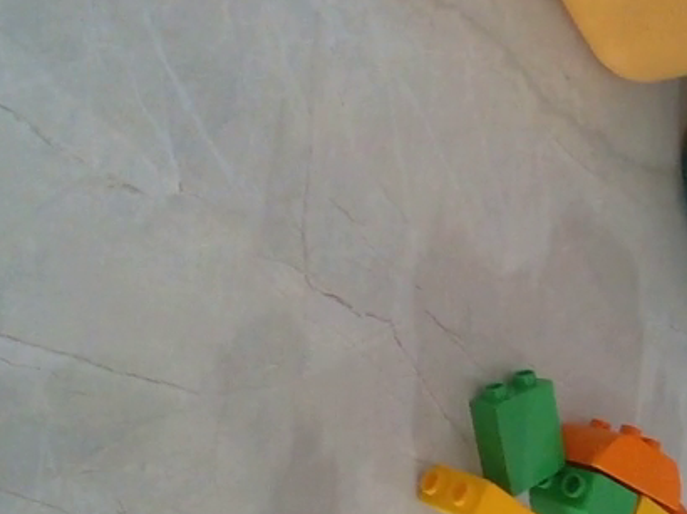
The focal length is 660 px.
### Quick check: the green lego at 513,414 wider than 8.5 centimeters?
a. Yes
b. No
b

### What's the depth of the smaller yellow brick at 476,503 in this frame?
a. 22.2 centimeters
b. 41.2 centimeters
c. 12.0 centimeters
a

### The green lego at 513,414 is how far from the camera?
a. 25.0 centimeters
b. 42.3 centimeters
a

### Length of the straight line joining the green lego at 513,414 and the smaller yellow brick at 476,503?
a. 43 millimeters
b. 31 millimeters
a

